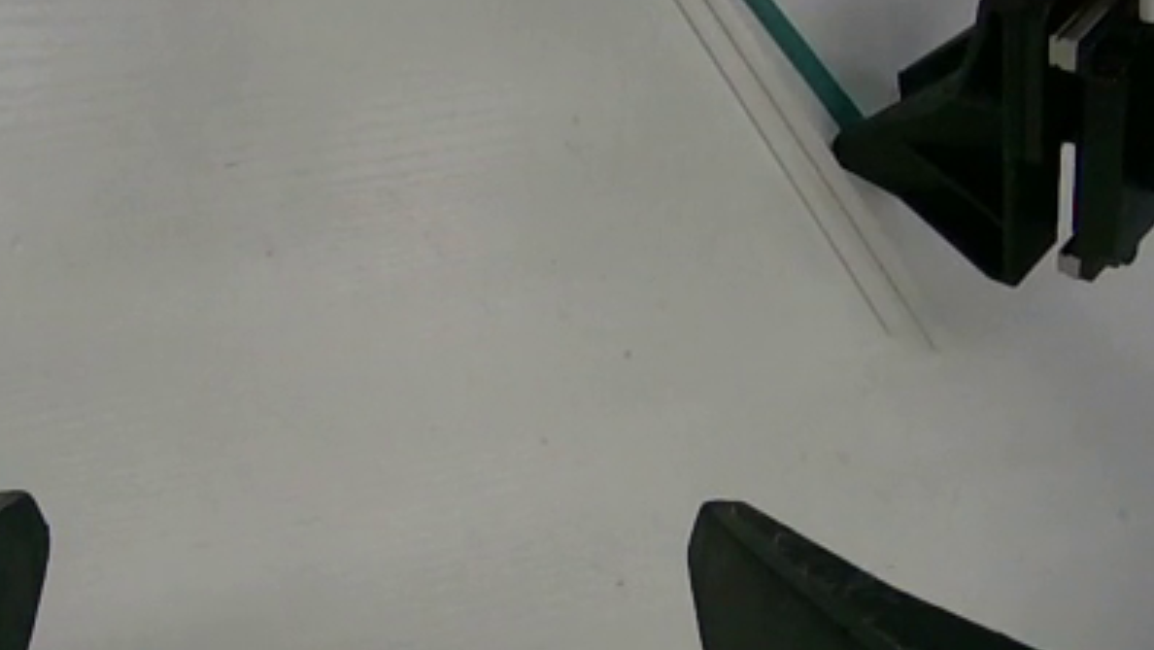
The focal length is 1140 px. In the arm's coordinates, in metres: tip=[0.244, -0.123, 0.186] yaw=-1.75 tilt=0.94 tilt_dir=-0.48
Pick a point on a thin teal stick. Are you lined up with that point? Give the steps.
Thin teal stick: pixel (799, 51)
Going straight down, the gripper lands at: (151, 449)
Gap right in the picture ≈ 0.209 m
Gap up in the picture ≈ 0.130 m
Picture right, in the arm's axes = (cos(yaw), sin(yaw)) = (cos(-1.75), sin(-1.75)) = (-0.178, -0.984)
Picture up, in the arm's axes = (-sin(yaw), cos(yaw)) = (0.984, -0.178)
Move = gap right × picture right + gap up × picture up = 0.209 × (-0.178, -0.984) + 0.130 × (0.984, -0.178) = (0.091, -0.229) m
New position = tip + move = (0.244, -0.123) + (0.091, -0.229) = (0.335, -0.352) m
Distance to move = √(0.091² + (-0.229)²) = 0.246 m
Lined up (within 0.02 m)? 0.246 ≥ 0.02, so no
